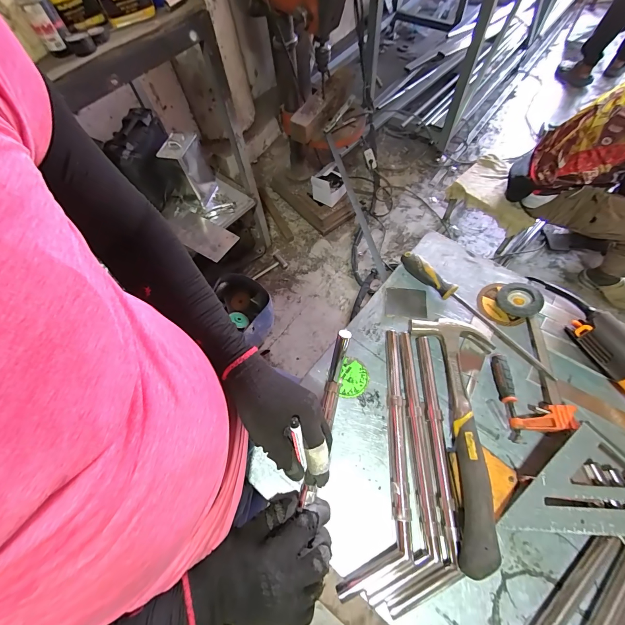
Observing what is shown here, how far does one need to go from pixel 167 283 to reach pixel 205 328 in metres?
0.07

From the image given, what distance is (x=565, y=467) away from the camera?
38.7cm

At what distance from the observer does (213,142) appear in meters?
2.05

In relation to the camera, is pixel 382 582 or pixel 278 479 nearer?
pixel 382 582

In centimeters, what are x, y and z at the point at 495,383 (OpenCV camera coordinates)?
(28.6, 11.2, 48.5)

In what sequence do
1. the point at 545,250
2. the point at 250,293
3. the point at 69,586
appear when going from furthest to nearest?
the point at 545,250
the point at 250,293
the point at 69,586

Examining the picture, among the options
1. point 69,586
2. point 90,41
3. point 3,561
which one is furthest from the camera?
point 90,41

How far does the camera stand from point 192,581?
1.115 ft

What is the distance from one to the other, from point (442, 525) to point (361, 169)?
2000 millimetres

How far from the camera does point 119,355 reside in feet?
0.77

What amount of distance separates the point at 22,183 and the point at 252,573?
40.3 cm

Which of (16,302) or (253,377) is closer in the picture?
(16,302)

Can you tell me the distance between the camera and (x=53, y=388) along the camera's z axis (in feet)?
0.59

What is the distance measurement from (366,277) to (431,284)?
108.1 cm

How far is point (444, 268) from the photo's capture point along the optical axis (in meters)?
0.58

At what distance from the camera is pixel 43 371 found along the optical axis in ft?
0.57

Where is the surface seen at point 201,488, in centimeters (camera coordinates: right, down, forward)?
(-10.9, 17.2, 30.3)

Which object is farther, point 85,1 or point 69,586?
point 85,1

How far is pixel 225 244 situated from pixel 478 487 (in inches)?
45.81

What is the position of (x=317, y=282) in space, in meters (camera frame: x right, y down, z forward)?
(0.028, -0.159, 1.640)

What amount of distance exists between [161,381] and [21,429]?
0.11 metres

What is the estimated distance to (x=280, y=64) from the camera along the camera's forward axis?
4.468ft

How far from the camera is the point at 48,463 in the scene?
0.18m
